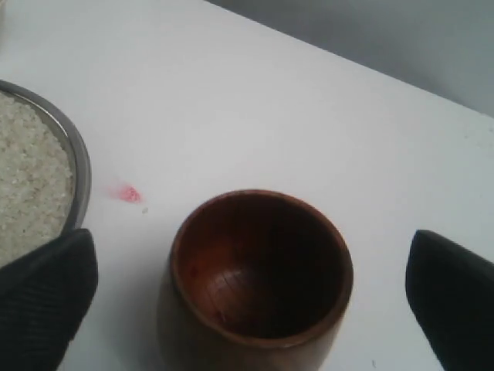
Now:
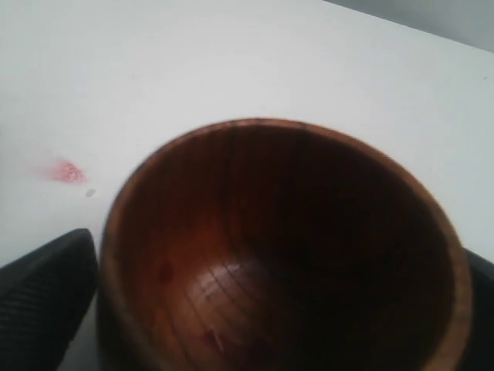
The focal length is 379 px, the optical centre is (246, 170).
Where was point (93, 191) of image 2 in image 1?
[147, 209]
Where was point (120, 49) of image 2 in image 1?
[168, 95]
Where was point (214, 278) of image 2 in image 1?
[224, 278]
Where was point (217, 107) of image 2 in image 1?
[239, 149]
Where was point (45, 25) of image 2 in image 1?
[113, 73]
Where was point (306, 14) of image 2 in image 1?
[320, 67]
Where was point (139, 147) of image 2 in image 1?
[180, 178]
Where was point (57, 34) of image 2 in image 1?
[122, 81]
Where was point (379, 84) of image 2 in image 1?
[372, 135]
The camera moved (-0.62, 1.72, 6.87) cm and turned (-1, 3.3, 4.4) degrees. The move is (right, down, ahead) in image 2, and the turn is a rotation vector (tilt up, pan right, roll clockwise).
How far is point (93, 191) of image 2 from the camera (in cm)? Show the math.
Same point in image 1: (147, 209)
Lens distortion: small
Corrected for the turn = (147, 209) rotated by (1, -3.3, -4.4) degrees = (127, 211)
Parallax in x = 127 - 93 = 34 px
Pixels from centre = 127 - 246 = -119 px
Depth = (focal length * move right - pixels from centre * move ahead) / parallax = (379 * (-0.62) - (-119) * 6.87) / 34 = (-234.98 - (-817.53)) / 34 = 582.55 / 34 = 17.1 cm
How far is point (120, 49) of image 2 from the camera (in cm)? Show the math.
Same point in image 1: (168, 95)
Lens distortion: small
Corrected for the turn = (168, 95) rotated by (1, -3.3, -4.4) degrees = (139, 94)
Parallax in y = 94 - 49 = 45 px
Pixels from centre = 94 - 170 = -76 px
Depth = (focal length * move down - pixels from centre * move ahead) / parallax = (379 * 1.72 - (-76) * 6.87) / 45 = (651.88 - (-522.12)) / 45 = 1174 / 45 = 26.1 cm
